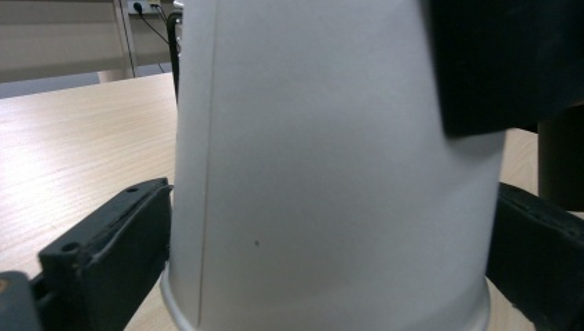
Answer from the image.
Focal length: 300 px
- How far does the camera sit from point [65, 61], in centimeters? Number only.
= 134.4
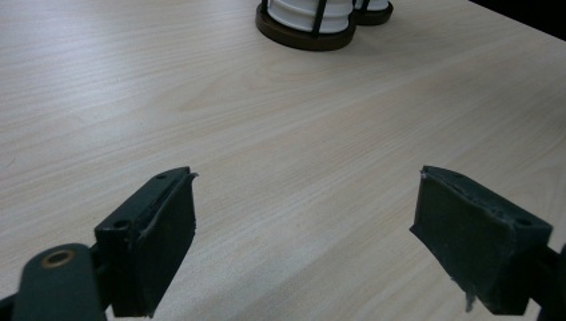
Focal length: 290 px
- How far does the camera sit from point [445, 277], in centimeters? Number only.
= 14.5
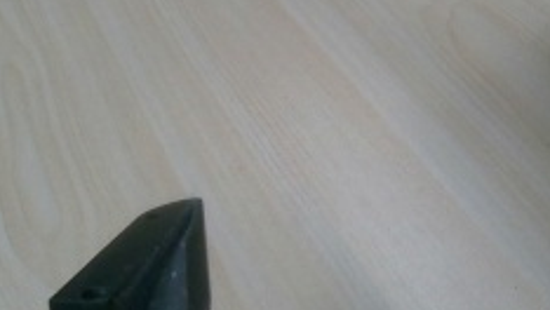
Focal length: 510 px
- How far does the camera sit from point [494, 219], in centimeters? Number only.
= 16.7
